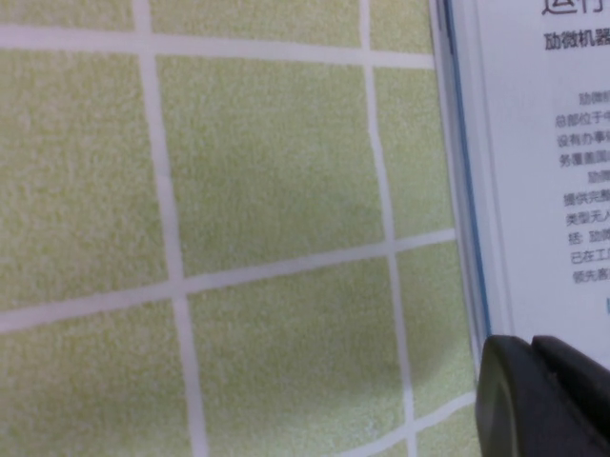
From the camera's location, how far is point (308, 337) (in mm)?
112

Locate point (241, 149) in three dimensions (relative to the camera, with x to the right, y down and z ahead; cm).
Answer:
(-1.2, -1.5, 10.5)

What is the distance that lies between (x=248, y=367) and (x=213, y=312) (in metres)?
0.01

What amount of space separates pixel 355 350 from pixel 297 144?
1.73 inches

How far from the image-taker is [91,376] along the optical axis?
0.290 feet

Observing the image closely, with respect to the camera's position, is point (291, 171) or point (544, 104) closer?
point (291, 171)

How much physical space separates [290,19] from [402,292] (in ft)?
0.20

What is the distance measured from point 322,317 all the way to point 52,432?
0.168 feet

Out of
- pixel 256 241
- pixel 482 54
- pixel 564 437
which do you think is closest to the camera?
pixel 564 437

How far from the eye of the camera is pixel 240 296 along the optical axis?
0.10 m

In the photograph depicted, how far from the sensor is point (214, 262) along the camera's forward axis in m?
0.10

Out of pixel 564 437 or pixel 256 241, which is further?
pixel 256 241

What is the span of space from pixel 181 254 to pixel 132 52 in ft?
0.11

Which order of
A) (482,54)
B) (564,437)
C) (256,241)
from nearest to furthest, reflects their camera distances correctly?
(564,437)
(256,241)
(482,54)

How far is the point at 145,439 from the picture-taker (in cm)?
9.3

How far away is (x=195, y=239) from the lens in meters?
0.10

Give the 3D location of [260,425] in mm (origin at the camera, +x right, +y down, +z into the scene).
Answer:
(-8, 36, 105)

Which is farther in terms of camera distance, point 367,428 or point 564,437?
point 367,428

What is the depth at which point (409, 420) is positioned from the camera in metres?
0.13

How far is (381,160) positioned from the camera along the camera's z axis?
0.406 feet

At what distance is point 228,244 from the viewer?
103 millimetres

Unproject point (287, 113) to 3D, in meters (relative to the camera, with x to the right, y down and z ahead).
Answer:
(-0.004, -0.023, 0.111)
